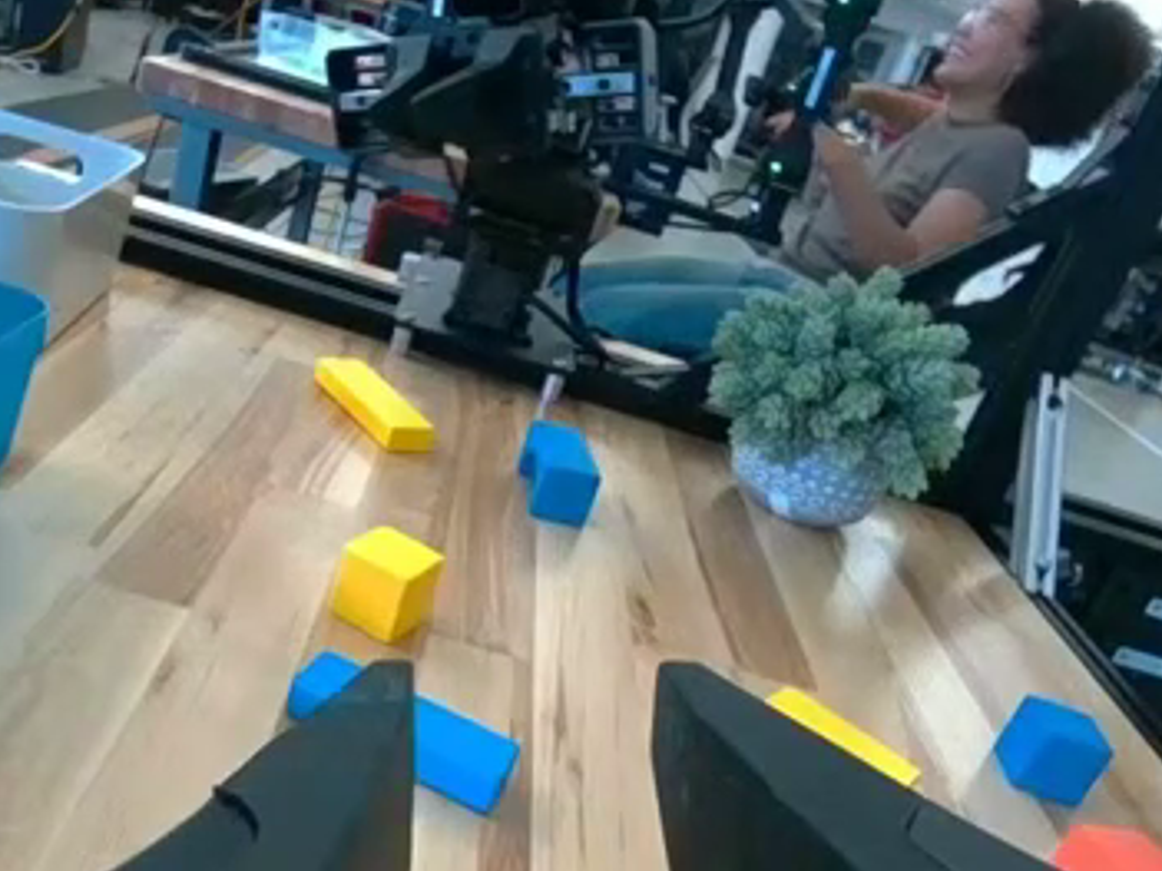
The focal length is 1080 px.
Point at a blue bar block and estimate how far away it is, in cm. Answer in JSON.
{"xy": [465, 753], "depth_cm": 34.5}
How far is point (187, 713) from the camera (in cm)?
34.3
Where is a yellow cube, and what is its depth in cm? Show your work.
Position in the image: (392, 567)
Edges: (372, 634), (400, 535)
Apparent span = √((400 - 372)² + (634 - 535)²) = 103 px
Actual span ≈ 4.0 cm
Depth = focal length · actual span / apparent span = 1080 · 4.0 / 103 = 41.9 cm
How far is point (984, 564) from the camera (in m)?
0.681
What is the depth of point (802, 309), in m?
0.603
